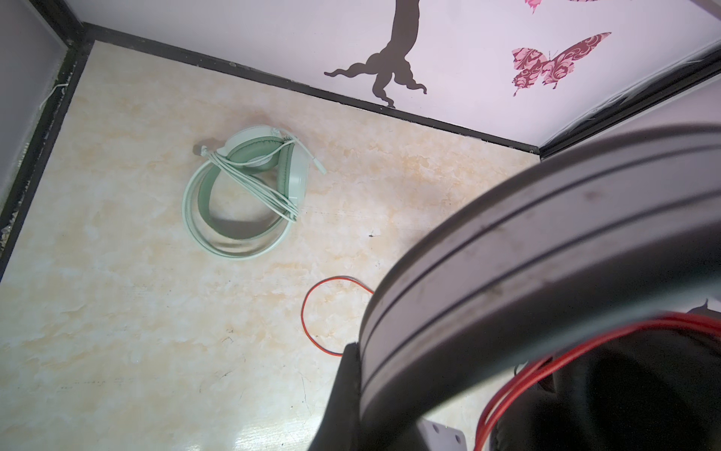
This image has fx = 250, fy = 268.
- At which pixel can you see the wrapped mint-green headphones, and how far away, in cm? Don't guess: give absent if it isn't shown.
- (241, 199), 47 centimeters
